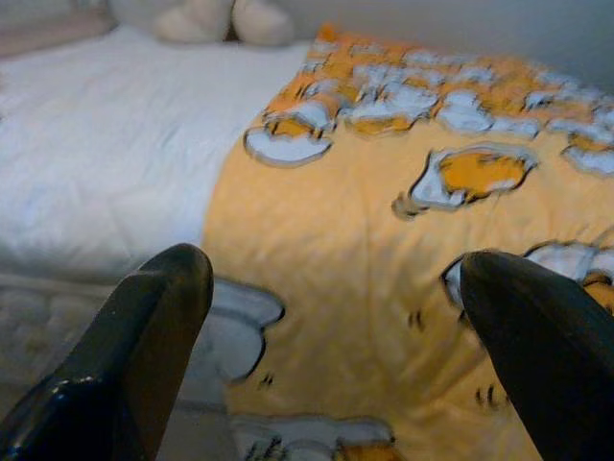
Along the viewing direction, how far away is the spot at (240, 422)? Approx. 21.0 inches.
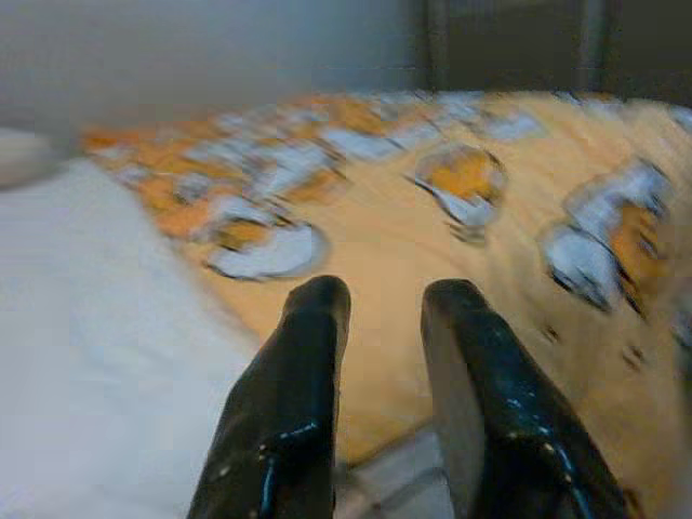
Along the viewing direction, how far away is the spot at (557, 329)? Approx. 17.9 inches.
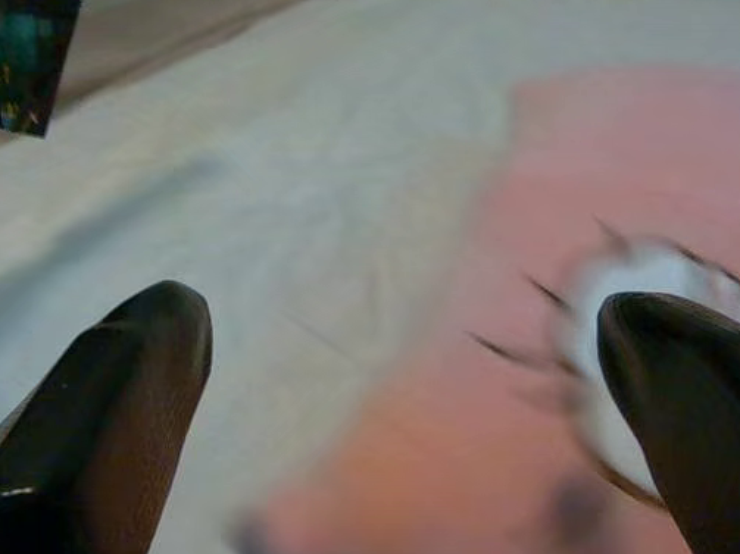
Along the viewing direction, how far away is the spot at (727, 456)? Approx. 2.9 inches.
